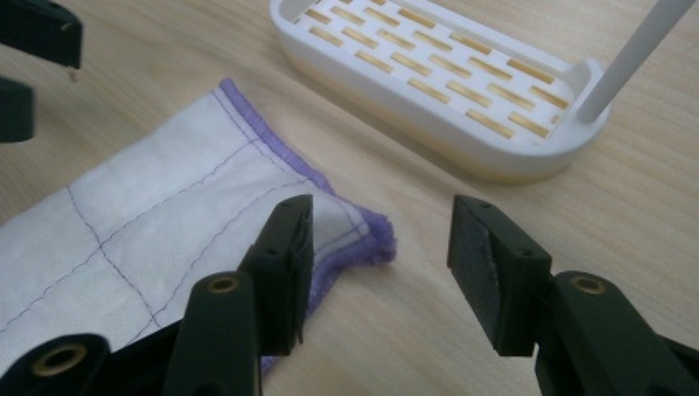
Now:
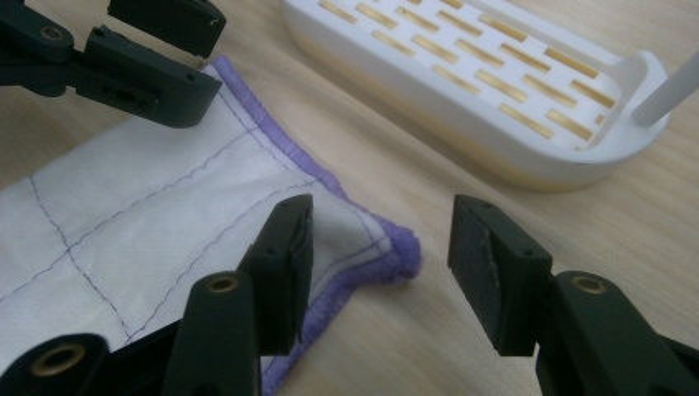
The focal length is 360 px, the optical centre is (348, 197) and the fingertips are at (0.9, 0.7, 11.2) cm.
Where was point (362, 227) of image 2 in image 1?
[344, 214]
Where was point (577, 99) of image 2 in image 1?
[536, 102]
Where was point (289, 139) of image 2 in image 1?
[286, 147]
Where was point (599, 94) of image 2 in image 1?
[554, 97]
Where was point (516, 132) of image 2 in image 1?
[481, 134]
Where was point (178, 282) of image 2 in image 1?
[192, 268]
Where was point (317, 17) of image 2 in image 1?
[308, 42]
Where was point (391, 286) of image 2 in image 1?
[372, 266]
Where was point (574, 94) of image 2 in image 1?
[533, 98]
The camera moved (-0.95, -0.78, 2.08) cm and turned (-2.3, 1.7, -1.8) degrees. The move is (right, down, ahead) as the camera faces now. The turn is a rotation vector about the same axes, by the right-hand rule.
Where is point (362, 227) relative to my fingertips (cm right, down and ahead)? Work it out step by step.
Same point in image 1: (344, 214)
Lens distortion: small
Corrected for the turn = (344, 214) rotated by (2.3, -1.7, 1.8) degrees = (333, 199)
Parallax in x = 333 - 362 = -29 px
Pixels from centre = 333 - 348 = -15 px
Depth = (focal length · move right - pixels from centre · move ahead) / parallax = (360 · (-0.95) - (-15) · 2.08) / (-29) = (-342 - (-31.2)) / (-29) = -310.8 / (-29) = 10.7 cm
Right of the camera = (x - centre x) · depth / focal length = (362 - 348) · 10.7 / 360 = 0.4 cm
Down from the camera = (y - centre y) · depth / focal length = (227 - 197) · 10.7 / 360 = 0.9 cm
From the fingertips = (right, down, depth) - fingertips = (0.4, 0.9, 10.7) - (0.9, 0.7, 11.2) = (-0.5, 0.2, -0.5) cm
Would the fingertips close on that exact spot? yes
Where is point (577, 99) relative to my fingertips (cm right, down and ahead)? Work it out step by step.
Same point in image 1: (536, 102)
Lens distortion: small
Corrected for the turn = (536, 102) rotated by (2.3, -1.7, 1.8) degrees = (528, 94)
Parallax in x = 528 - 577 = -49 px
Pixels from centre = 528 - 348 = 180 px
Depth = (focal length · move right - pixels from centre · move ahead) / parallax = (360 · (-0.95) - 180 · 2.08) / (-49) = (-342 - 374.4) / (-49) = -716.4 / (-49) = 14.6 cm
Right of the camera = (x - centre x) · depth / focal length = (577 - 348) · 14.6 / 360 = 9.3 cm
Down from the camera = (y - centre y) · depth / focal length = (99 - 197) · 14.6 / 360 = -4.0 cm
From the fingertips = (right, down, depth) - fingertips = (9.3, -4.0, 14.6) - (0.9, 0.7, 11.2) = (8.4, -4.7, 3.4) cm
Would the fingertips close on that exact spot? no
